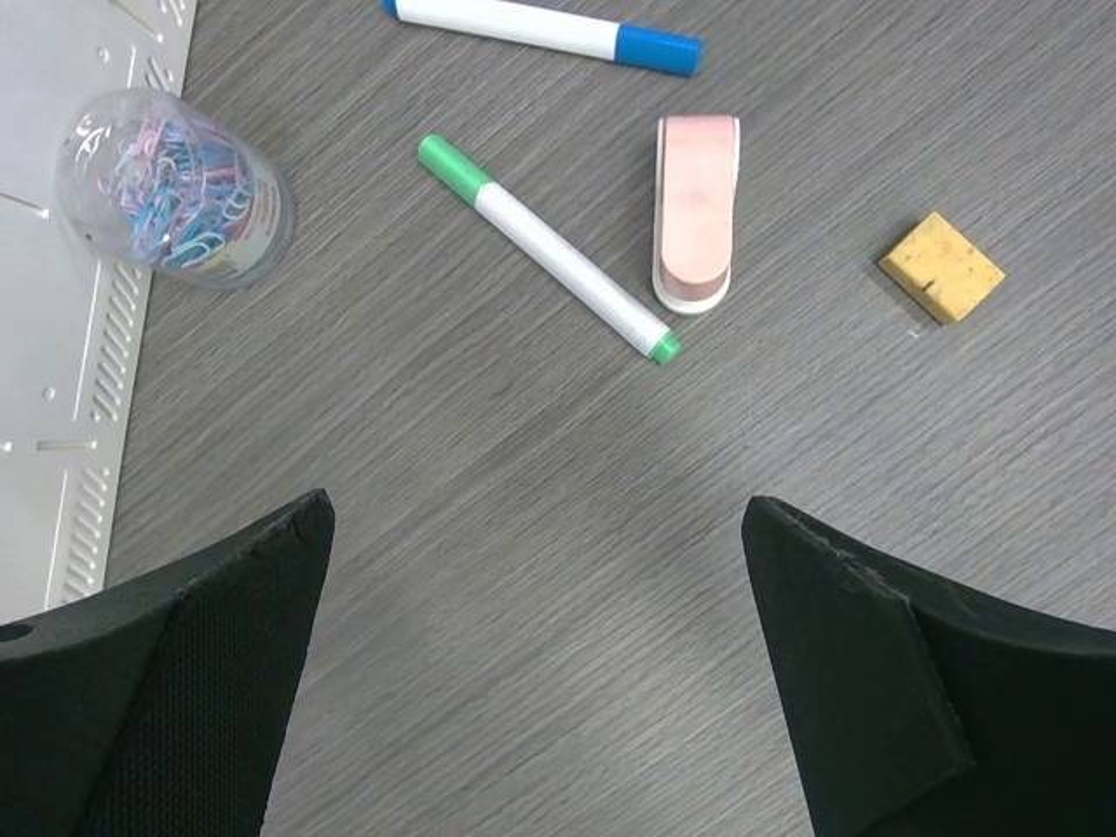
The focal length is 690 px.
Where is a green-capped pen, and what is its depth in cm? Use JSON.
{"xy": [544, 250], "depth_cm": 25.0}
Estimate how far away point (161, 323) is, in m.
0.279
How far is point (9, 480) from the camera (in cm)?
23.1
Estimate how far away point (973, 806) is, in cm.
7.5
